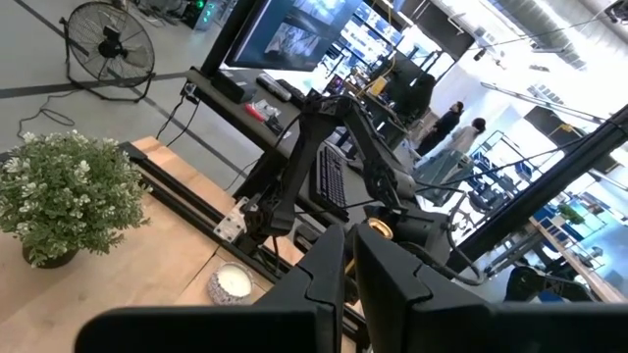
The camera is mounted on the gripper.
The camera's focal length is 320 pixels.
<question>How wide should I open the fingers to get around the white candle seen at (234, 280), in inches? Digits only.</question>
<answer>2.2</answer>
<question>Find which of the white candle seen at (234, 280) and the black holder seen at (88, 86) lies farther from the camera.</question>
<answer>black holder</answer>
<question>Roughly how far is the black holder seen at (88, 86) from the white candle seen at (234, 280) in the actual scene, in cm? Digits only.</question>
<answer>250.6</answer>
